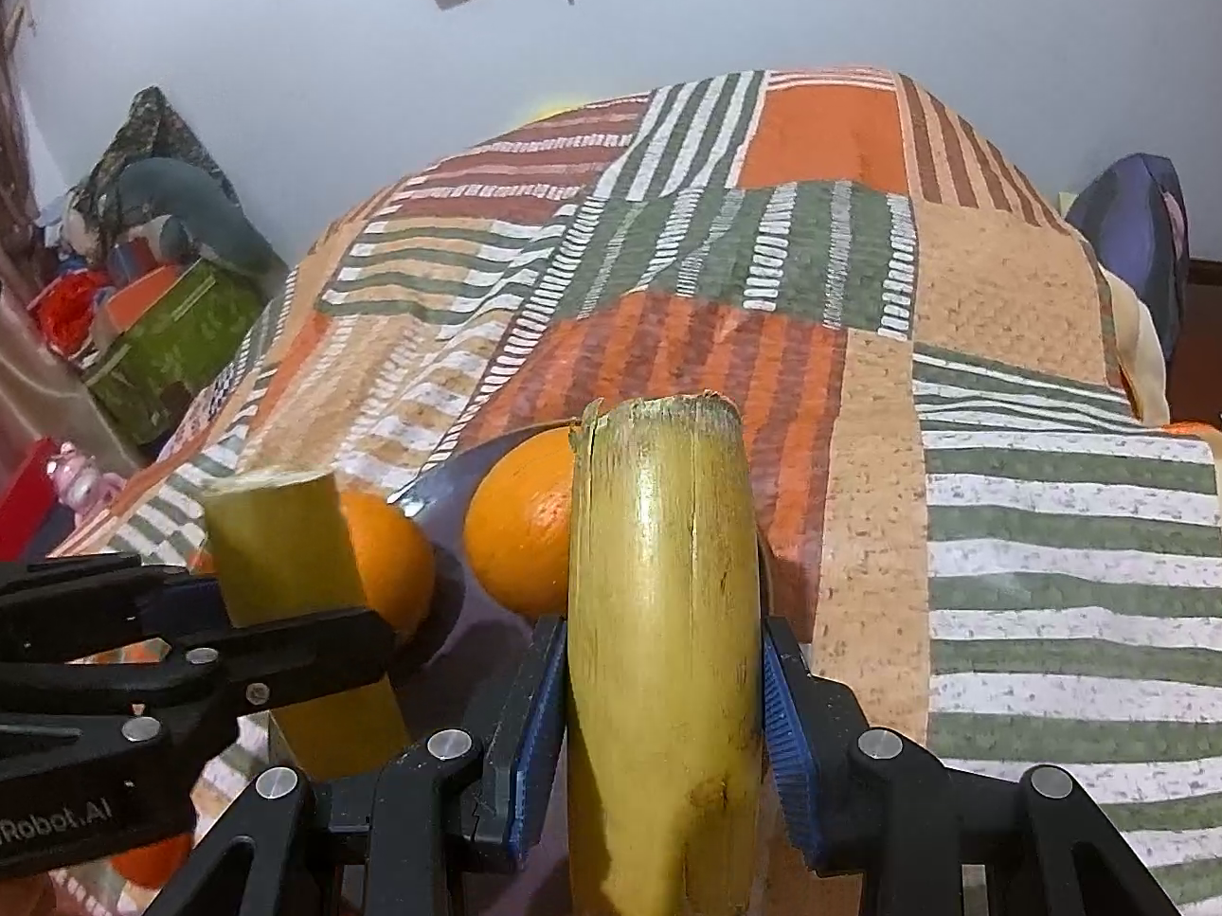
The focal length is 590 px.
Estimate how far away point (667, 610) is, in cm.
9.7
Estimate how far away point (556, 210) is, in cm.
39.6
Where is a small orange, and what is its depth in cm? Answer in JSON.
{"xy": [519, 508], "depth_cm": 16.5}
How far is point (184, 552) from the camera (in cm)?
27.9
